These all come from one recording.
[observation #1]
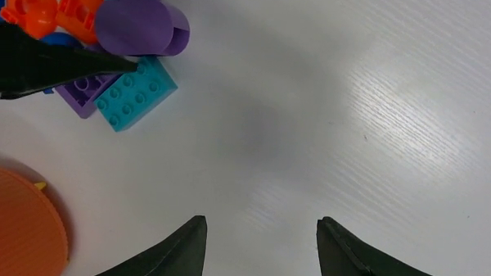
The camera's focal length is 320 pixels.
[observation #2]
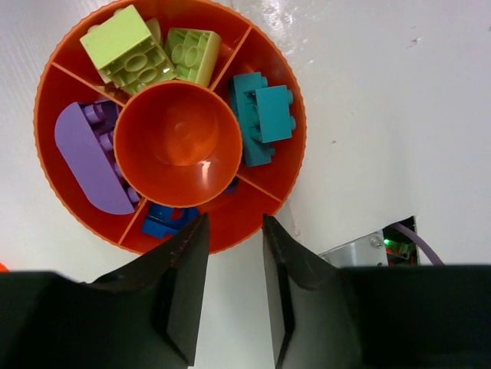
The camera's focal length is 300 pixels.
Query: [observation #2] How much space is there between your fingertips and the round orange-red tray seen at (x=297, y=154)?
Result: 67 mm
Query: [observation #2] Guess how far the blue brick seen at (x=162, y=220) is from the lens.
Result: 208 mm
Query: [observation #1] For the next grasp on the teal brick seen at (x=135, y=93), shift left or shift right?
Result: Left
